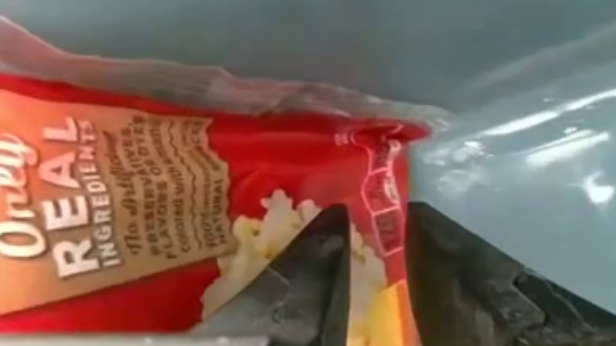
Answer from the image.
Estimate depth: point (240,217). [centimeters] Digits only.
10.1
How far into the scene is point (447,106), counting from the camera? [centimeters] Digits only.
12.7
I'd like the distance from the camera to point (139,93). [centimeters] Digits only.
9.0
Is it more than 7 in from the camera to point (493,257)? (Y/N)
N.
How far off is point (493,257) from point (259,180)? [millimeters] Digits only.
49
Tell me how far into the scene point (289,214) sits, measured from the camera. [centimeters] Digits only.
11.0
